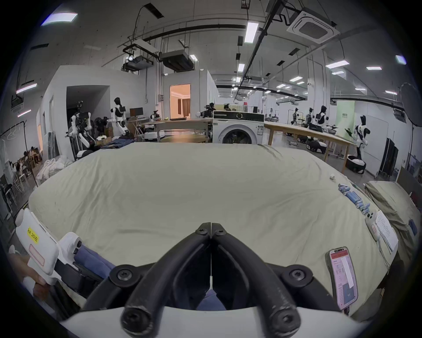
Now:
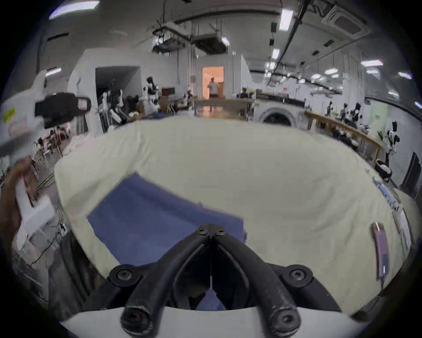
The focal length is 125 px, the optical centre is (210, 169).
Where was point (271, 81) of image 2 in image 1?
[239, 95]
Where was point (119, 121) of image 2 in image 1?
[87, 145]
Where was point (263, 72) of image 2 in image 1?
[230, 86]
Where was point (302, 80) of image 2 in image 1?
[268, 91]
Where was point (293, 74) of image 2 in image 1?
[259, 86]
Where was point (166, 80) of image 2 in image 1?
[134, 99]
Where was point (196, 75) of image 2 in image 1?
[164, 94]
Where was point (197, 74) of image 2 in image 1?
[164, 92]
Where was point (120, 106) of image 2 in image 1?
[88, 129]
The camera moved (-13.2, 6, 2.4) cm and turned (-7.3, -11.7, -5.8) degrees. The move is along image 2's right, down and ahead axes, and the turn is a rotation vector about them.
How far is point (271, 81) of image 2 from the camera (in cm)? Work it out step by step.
Same point in image 1: (239, 95)
Lens distortion: too large to triangulate
Depth by eye ≈ 565.1 cm
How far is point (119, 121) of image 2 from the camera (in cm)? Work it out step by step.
Same point in image 1: (87, 145)
Lens distortion: too large to triangulate
Depth by eye ≈ 221.5 cm
